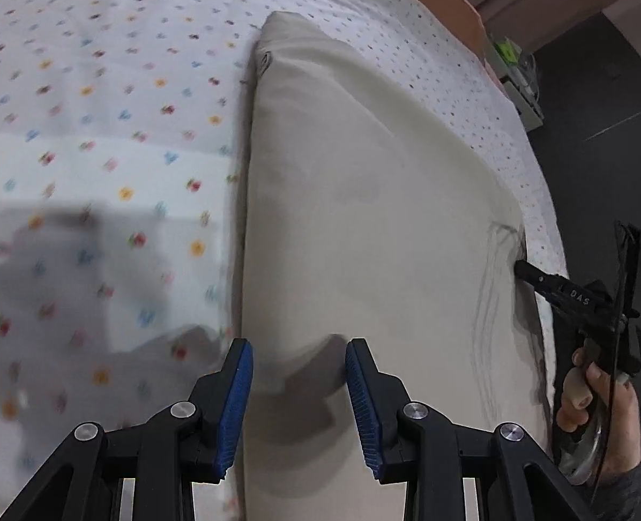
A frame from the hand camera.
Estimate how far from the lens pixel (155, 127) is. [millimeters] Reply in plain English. Pixel (155, 127) appears at a camera distance of 158 millimeters.
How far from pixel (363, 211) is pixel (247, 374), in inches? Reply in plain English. Going straight from pixel (247, 374) to pixel (363, 211) covers 4.2 inches.
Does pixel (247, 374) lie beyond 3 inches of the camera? Yep.
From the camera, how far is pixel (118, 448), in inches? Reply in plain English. Relative to the camera, pixel (118, 448) sits at a depth of 2.3 inches.
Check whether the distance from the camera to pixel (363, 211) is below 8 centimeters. Nope.
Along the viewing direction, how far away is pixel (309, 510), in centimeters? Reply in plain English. The estimated depth of pixel (309, 510) from the camera is 11.6 centimeters.
